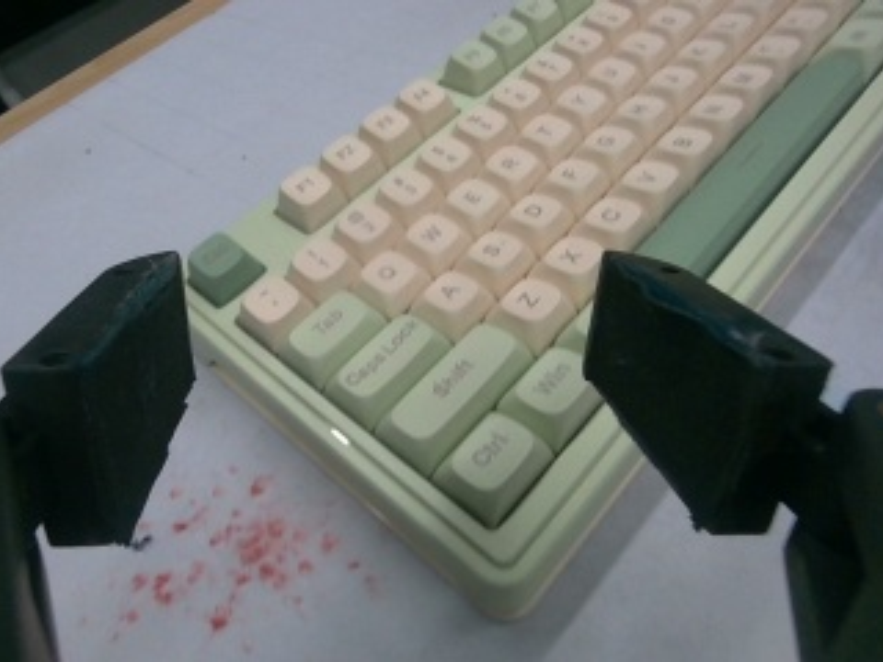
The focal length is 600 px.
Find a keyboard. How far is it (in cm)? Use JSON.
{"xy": [666, 131], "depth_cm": 19.1}
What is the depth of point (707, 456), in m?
0.081
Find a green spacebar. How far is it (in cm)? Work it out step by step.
Pixel: (693, 238)
Edges: (734, 143), (782, 184)
Size in the image = √((782 - 734)² + (184 - 143)²) = 63 px
True size ≈ 1.8 cm
Depth = focal length · true size / size in the image = 600 · 1.8 / 63 = 17.1 cm
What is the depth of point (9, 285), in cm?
26.7
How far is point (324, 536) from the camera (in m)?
0.159
